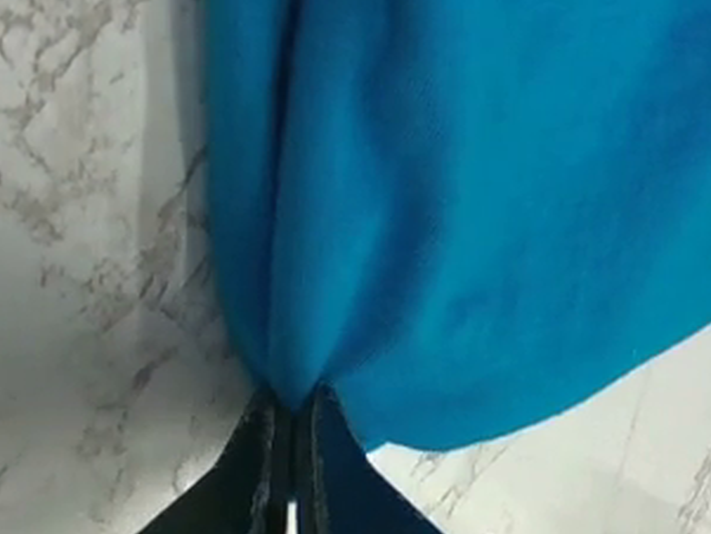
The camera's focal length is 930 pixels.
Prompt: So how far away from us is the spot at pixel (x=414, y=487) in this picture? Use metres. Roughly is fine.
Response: Around 0.19 metres.

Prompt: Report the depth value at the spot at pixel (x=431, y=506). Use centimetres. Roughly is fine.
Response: Looks like 20 centimetres.

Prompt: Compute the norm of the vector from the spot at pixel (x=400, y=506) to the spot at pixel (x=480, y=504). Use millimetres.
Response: Close to 125 millimetres.

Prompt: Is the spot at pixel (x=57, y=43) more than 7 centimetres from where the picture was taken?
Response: Yes

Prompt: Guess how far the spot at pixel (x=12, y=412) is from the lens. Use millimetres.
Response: Its depth is about 121 millimetres.

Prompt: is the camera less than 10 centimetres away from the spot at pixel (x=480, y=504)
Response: No

